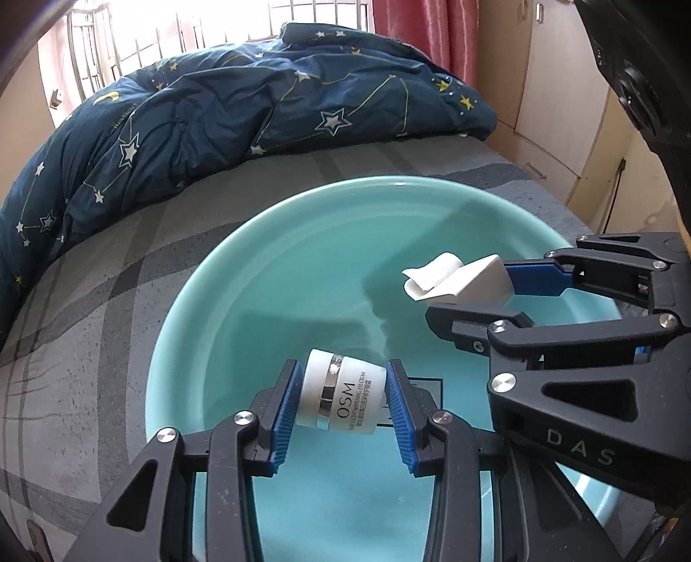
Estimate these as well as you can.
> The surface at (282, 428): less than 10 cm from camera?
yes
